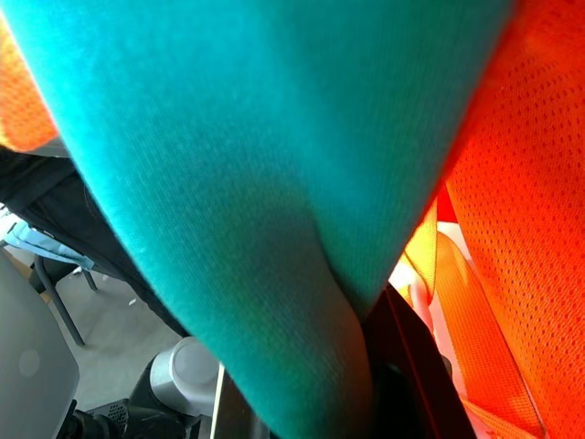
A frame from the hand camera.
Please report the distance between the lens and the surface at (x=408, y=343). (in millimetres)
63 mm
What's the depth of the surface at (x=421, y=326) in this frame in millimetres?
67 mm
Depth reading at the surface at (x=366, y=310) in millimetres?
64 mm
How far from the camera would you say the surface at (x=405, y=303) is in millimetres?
69 mm
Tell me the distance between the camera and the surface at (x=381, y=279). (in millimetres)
62 mm
